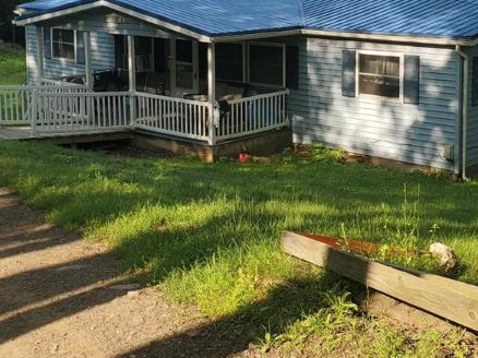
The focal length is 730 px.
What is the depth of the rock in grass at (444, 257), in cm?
614.5
